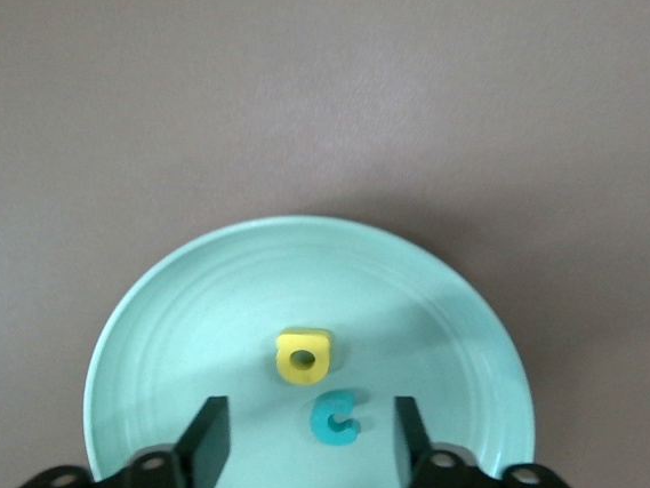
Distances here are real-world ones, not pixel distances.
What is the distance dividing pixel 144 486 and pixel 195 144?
0.468ft

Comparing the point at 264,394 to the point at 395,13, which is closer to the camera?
the point at 395,13

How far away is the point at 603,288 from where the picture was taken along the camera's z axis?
195mm

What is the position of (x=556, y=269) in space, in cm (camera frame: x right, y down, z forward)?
(10.5, 1.1, 19.5)

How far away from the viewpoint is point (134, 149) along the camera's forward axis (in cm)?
20.5

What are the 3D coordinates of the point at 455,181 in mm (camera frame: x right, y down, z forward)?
(57, -28, 194)

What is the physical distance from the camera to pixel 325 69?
192 millimetres

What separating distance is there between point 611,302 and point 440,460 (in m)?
0.135

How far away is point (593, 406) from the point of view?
20.3cm

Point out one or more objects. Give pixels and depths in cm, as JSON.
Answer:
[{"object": "green plate", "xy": [198, 279], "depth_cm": 19.7}]

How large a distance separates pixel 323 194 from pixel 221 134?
0.176 ft

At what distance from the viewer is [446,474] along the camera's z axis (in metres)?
0.106

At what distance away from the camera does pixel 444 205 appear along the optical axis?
0.642 feet

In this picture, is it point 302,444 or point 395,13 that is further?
point 302,444

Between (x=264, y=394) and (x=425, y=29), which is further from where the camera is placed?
(x=264, y=394)

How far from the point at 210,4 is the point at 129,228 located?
4.20 inches

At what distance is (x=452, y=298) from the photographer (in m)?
0.181

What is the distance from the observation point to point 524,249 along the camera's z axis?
0.641ft
